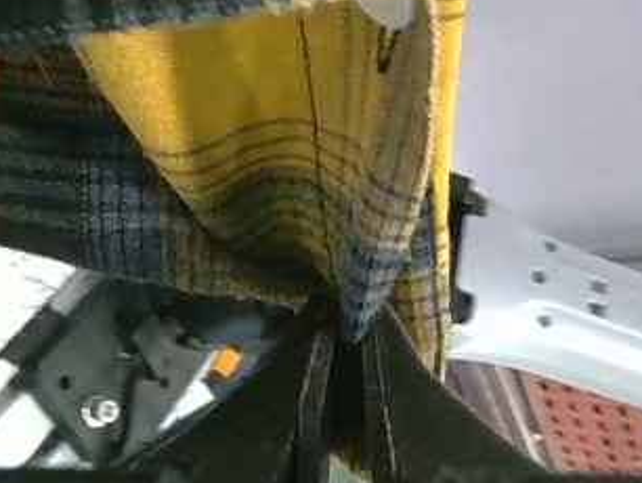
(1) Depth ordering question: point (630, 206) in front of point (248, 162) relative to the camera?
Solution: Nope
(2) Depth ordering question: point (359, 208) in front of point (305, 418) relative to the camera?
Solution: Nope
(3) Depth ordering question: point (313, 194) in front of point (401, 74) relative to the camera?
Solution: Nope
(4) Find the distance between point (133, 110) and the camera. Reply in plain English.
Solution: From where the picture was taken, point (133, 110) is about 13.0 cm away.
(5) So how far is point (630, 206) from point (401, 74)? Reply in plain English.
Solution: Measured point to point, point (630, 206) and point (401, 74) are 61.9 cm apart.
